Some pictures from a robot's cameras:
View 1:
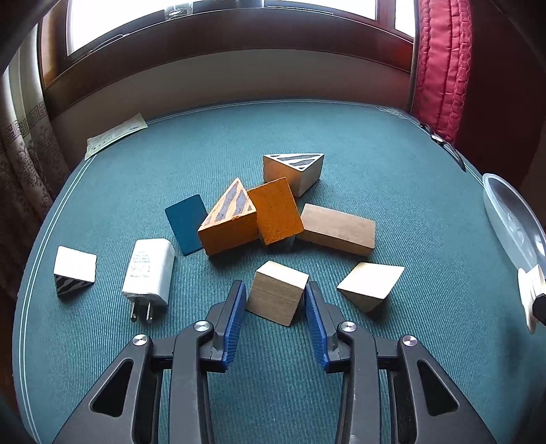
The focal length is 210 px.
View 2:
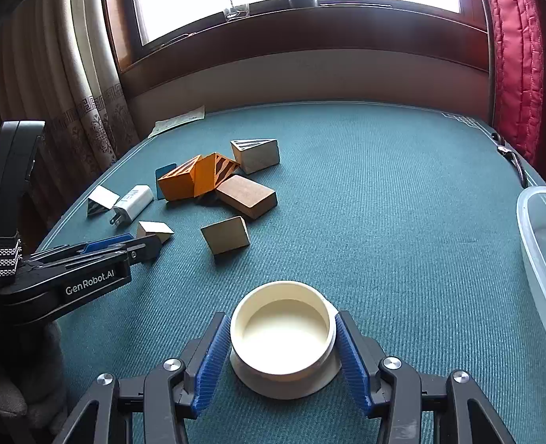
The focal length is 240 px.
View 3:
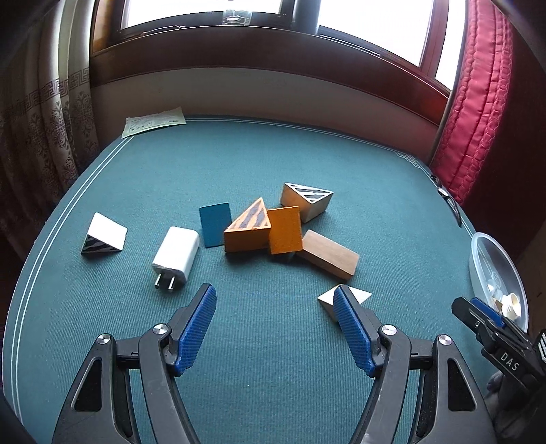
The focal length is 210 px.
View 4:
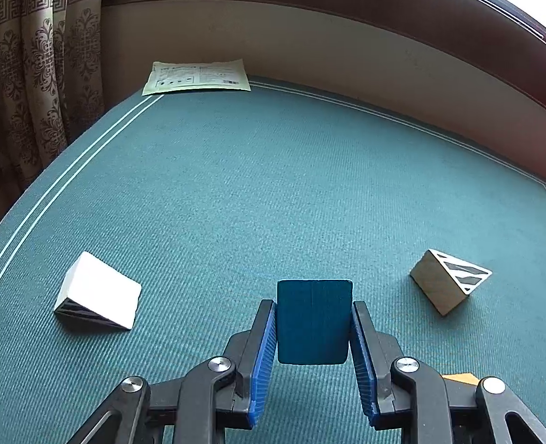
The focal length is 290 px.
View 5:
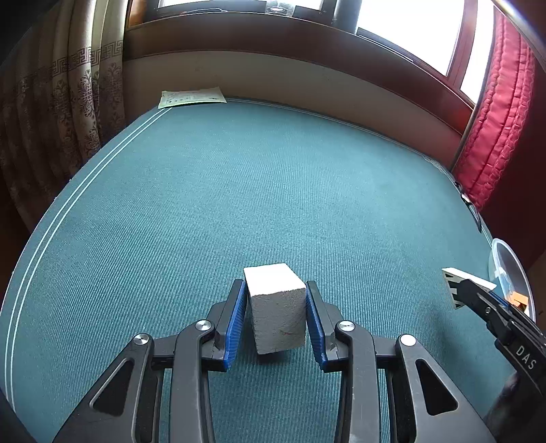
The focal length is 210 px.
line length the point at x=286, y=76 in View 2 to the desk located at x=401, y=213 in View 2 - 46.4cm
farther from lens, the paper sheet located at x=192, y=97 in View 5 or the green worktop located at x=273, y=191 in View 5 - The paper sheet
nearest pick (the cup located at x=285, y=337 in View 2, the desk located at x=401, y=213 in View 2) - The cup
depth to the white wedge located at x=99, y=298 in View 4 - 13.5cm
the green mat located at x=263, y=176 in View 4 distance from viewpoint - 24.7cm
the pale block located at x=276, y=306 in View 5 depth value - 10.4cm
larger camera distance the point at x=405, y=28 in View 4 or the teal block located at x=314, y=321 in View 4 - The point at x=405, y=28 in View 4
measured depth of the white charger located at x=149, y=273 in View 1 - 11.6cm
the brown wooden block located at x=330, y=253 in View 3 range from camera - 19.4cm
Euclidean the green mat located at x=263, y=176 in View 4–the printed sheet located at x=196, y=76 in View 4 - 23.2cm
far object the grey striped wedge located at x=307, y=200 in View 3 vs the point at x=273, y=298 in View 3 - The grey striped wedge located at x=307, y=200 in View 3
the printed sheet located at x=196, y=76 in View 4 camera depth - 37.1cm
